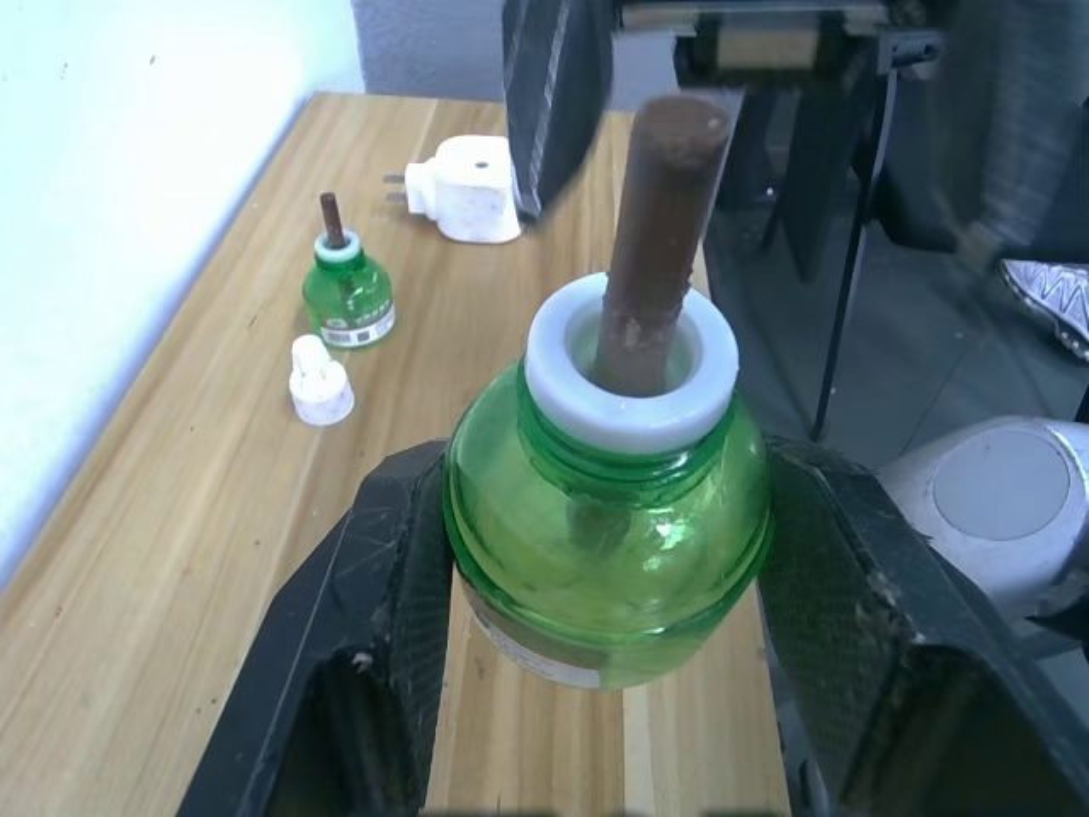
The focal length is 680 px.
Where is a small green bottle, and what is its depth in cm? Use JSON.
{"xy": [603, 519], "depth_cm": 7.3}
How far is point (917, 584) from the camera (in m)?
0.062
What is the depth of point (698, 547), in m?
0.075
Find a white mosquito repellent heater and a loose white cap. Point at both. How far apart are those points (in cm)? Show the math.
White mosquito repellent heater: at (463, 186), depth: about 38.6 cm
Loose white cap: at (319, 383), depth: about 31.0 cm
Difference in the image plane: about 12.8 cm
Depth difference = 38.6 - 31.0 = 7.6 cm
Distance = sqrt(difference in the image plane^2 + depth difference^2) = sqrt(12.8^2 + 7.6^2) = 14.9 cm
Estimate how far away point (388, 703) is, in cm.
6.2
